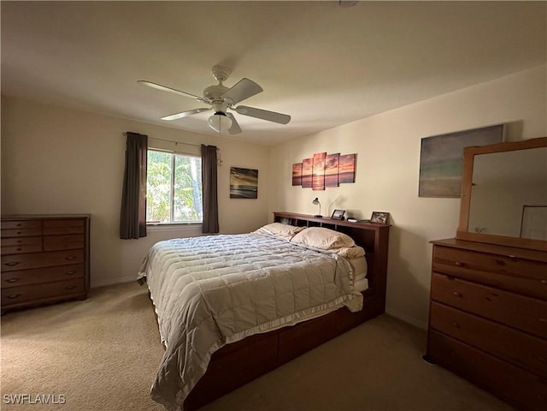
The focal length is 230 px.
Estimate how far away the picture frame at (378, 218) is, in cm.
294.9
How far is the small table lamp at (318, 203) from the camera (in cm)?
381.8
